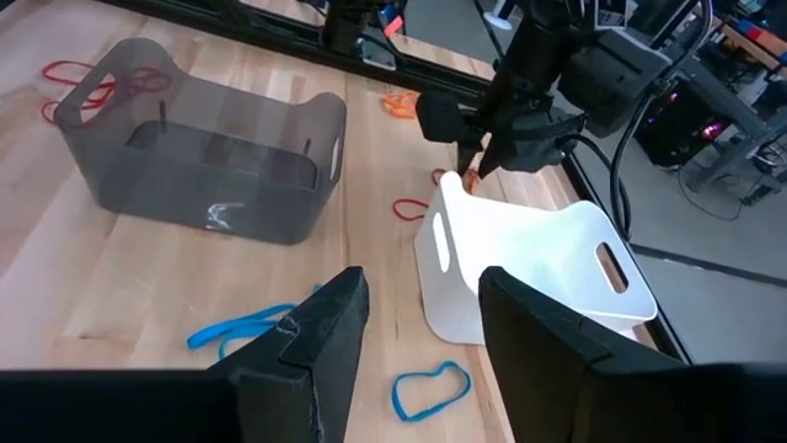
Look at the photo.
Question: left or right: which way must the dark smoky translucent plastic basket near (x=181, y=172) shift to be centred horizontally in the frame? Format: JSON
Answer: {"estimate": "right"}

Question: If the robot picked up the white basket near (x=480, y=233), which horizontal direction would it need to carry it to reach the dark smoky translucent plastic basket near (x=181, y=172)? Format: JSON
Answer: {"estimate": "left"}

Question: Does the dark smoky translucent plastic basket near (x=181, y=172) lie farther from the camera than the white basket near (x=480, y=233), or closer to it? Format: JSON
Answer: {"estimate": "closer"}

